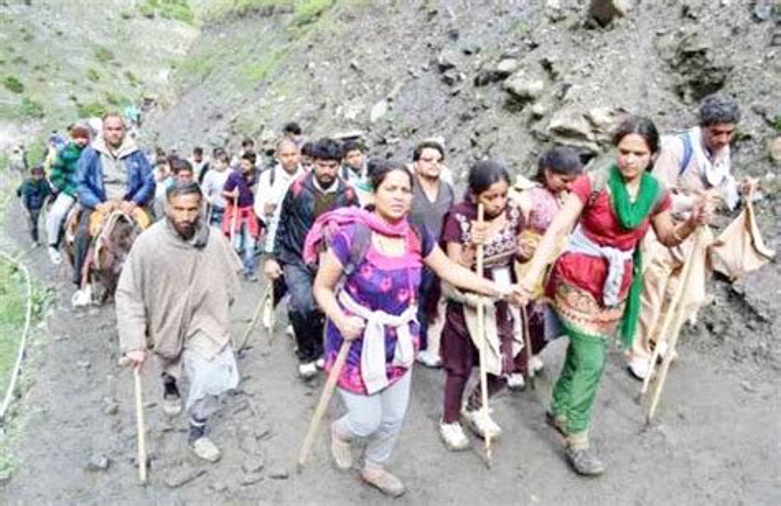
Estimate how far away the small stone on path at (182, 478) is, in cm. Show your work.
Opposite edges: (166, 486), (202, 467)
Real span ≈ 29.2 cm
Span in the image = √((202 − 166)² + (486 − 467)²) = 41 px
Focal length ≈ 720 px
Depth = focal length × real span ÷ span in the image = 720 × 29.2 ÷ 41 = 512.8 cm
